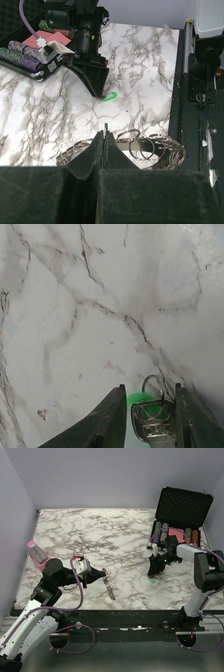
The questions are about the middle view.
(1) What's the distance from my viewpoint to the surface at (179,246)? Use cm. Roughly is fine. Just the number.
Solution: 14
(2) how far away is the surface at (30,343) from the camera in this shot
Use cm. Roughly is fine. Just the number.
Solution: 21
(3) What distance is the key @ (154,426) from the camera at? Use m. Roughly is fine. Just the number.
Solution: 0.15
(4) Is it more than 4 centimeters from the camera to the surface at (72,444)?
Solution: yes
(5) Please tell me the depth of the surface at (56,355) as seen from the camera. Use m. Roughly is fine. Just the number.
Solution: 0.20
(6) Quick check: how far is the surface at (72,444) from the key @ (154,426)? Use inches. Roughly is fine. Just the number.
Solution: 3
